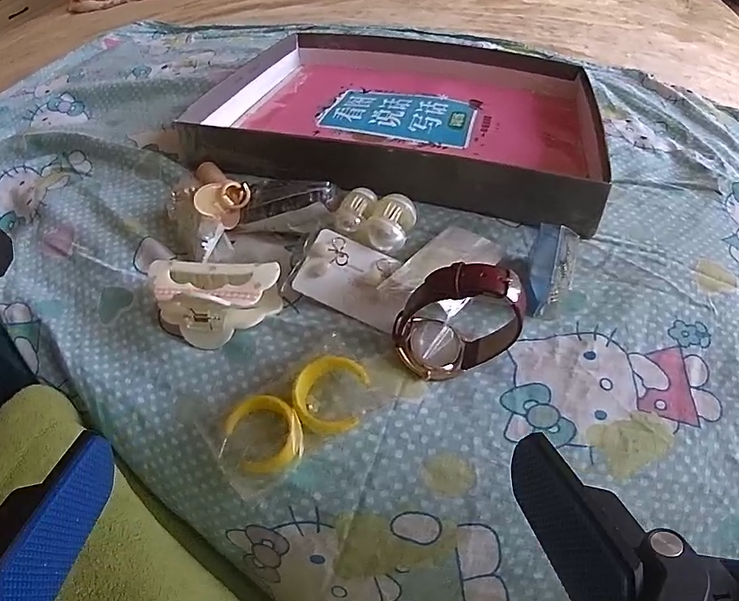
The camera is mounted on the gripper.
Figure out whether point (613,263) or point (657,348) is nearer the camera.
point (657,348)

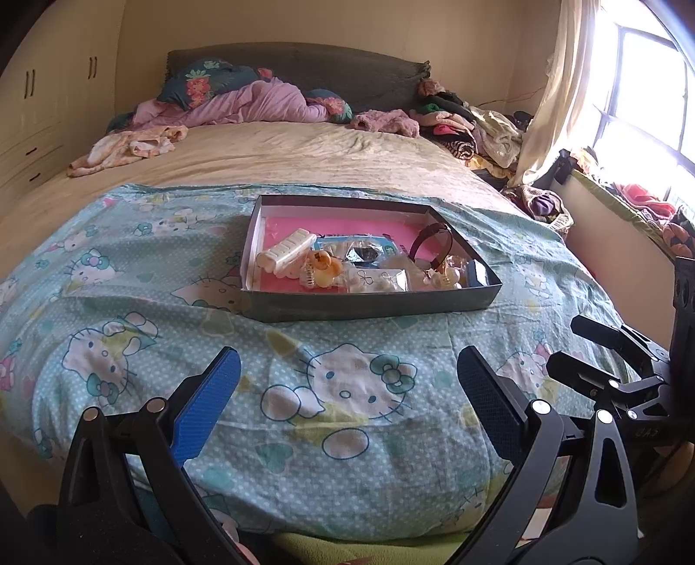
Figure out whether point (254,65) or point (237,197) is nearer the camera.
point (237,197)

